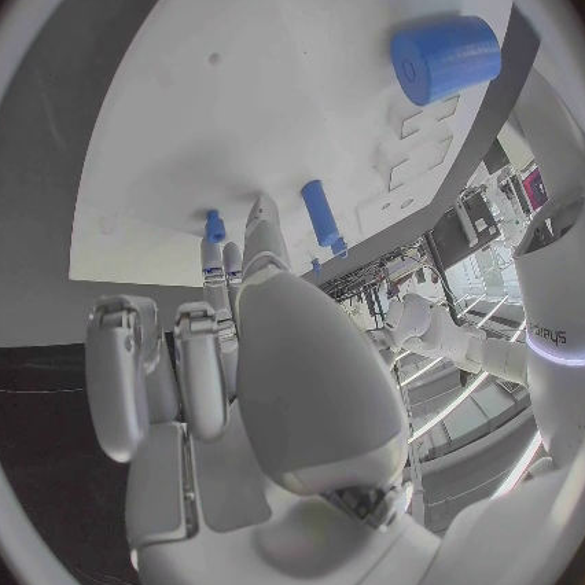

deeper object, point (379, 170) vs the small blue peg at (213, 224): point (379, 170)
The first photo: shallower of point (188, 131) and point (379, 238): point (188, 131)
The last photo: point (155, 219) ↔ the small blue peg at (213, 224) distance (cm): 4.2
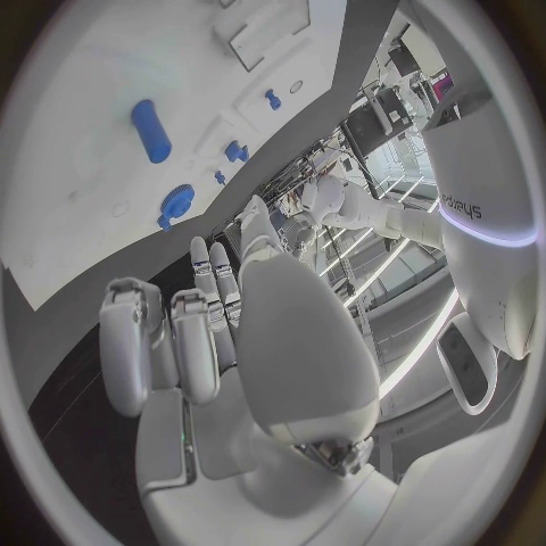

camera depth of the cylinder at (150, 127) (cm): 6.4
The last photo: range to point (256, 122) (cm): 19.0
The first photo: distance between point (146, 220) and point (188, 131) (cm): 6.4
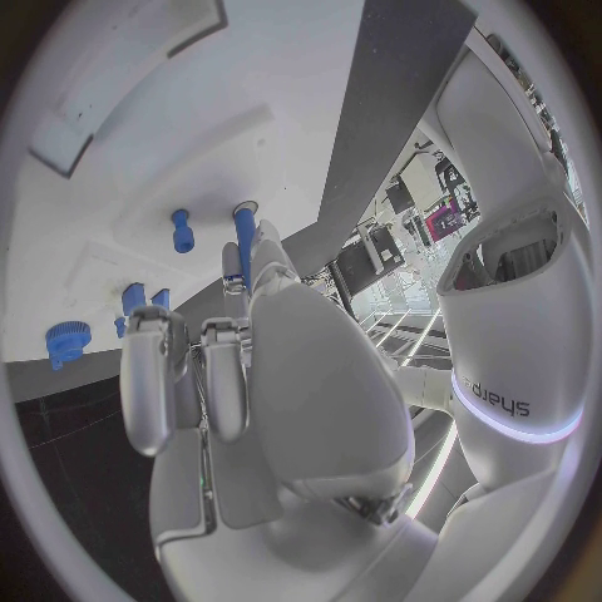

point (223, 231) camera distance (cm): 13.7
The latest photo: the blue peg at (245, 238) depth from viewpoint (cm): 11.9
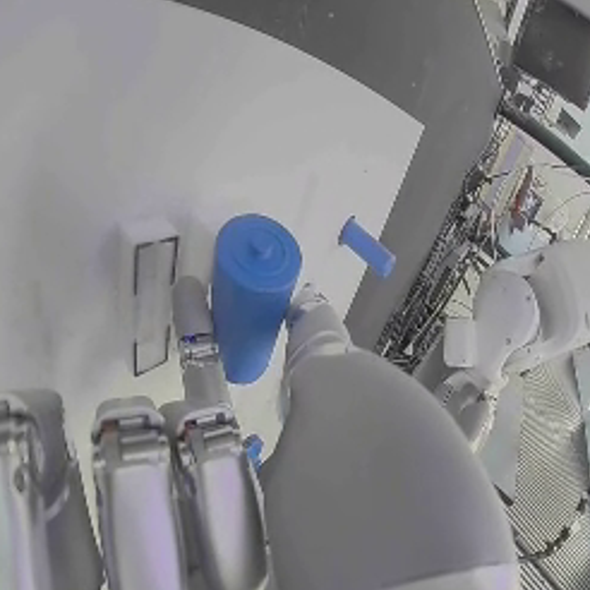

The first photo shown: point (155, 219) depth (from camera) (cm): 10.1
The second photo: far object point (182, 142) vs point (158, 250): point (158, 250)
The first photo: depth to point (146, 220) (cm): 9.8
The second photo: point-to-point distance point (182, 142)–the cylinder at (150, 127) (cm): 8.1
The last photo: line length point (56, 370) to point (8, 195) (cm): 6.3
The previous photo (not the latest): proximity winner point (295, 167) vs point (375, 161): point (295, 167)
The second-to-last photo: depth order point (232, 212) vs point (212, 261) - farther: point (212, 261)
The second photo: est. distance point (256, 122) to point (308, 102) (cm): 13.0
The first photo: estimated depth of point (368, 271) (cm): 76.5
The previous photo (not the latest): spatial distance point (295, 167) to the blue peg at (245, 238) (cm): 6.0
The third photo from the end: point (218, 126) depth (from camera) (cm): 14.9
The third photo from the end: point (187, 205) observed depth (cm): 22.8
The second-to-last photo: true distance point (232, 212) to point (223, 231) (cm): 2.2
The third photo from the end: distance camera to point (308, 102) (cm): 22.2
